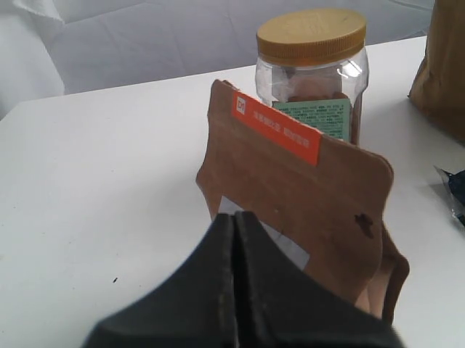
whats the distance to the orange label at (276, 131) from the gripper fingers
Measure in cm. My estimate: 7.0 cm.
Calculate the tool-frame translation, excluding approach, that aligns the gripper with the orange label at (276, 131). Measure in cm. Move the gripper 2.0 cm to the right and 2.4 cm up.
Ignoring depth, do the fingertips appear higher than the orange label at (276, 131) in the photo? No.
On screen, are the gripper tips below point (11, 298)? No.
